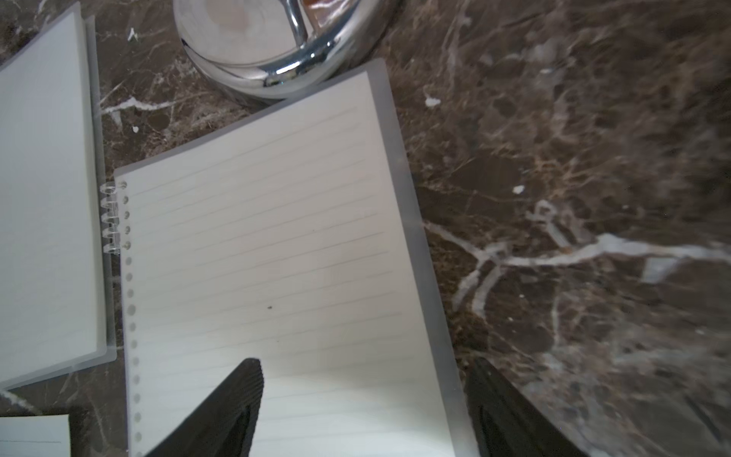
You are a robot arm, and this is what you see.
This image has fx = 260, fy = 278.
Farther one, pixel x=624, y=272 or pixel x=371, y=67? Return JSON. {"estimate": "pixel x=371, y=67"}
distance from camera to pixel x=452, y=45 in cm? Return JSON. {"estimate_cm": 12.8}
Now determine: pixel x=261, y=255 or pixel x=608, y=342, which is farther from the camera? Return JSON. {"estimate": "pixel x=261, y=255"}
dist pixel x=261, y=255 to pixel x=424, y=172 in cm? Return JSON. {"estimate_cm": 9.7}
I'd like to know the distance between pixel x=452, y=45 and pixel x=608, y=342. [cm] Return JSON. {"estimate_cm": 13.9}
